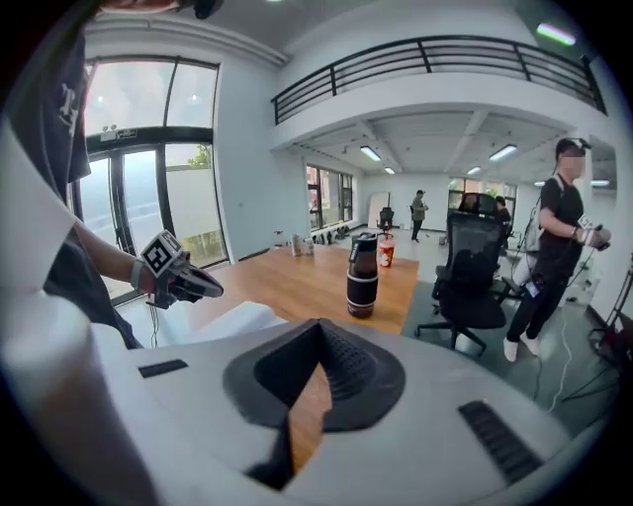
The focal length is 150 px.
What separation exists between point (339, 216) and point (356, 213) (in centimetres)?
96.7

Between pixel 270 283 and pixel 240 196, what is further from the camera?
pixel 240 196

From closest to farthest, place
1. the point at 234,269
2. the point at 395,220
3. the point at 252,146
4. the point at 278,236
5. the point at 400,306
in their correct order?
the point at 400,306
the point at 234,269
the point at 252,146
the point at 278,236
the point at 395,220

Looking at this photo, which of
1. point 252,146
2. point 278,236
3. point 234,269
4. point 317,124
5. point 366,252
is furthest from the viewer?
point 278,236

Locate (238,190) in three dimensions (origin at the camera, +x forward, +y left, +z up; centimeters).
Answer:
(255.4, 152.3, 110.4)

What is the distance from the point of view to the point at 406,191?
521.0cm

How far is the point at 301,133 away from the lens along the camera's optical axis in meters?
2.262

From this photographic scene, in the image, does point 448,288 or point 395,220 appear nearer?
point 448,288

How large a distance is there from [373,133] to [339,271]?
294.4 cm

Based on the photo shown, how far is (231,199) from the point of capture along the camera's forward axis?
8.191ft

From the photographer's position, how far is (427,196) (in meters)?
4.791

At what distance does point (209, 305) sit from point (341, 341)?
65.0 centimetres

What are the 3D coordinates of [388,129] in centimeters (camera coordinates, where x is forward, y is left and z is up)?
(238.5, -138.5, 237.2)

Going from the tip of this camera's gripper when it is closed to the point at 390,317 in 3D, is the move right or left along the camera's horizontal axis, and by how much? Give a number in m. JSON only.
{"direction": "right", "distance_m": 0.229}

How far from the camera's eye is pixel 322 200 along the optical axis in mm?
4885

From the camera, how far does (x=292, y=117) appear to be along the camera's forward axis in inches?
88.06

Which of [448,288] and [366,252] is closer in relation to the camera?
[366,252]

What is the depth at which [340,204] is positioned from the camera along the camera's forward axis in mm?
5757

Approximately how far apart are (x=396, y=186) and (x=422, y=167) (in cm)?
126.0

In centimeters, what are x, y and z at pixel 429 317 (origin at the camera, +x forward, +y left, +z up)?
(128.0, -116.0, -73.0)

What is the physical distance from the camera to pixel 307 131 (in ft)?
7.137

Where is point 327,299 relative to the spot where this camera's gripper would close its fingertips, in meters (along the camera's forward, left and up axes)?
(0.433, -0.040, -0.140)

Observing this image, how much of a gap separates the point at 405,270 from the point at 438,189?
19.399 ft

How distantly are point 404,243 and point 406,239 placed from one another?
515 millimetres

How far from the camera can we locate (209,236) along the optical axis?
8.267ft

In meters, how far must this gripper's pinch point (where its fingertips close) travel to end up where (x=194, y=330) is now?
0.530

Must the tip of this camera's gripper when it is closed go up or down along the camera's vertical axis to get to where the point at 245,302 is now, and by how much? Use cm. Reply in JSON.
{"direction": "down", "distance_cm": 16.0}
